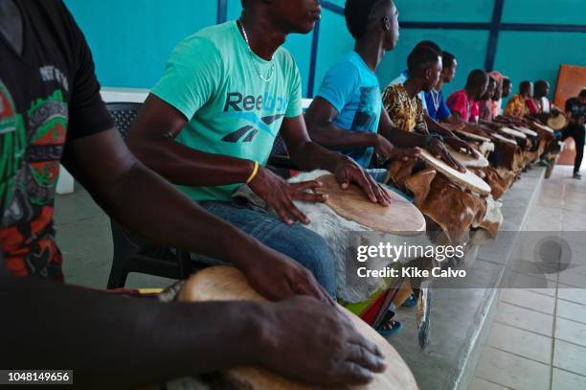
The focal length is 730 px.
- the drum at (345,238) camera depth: 2.12 m.
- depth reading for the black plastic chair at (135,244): 2.33 m.
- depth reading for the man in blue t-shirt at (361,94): 3.27 m.
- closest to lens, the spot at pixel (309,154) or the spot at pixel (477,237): The spot at pixel (309,154).
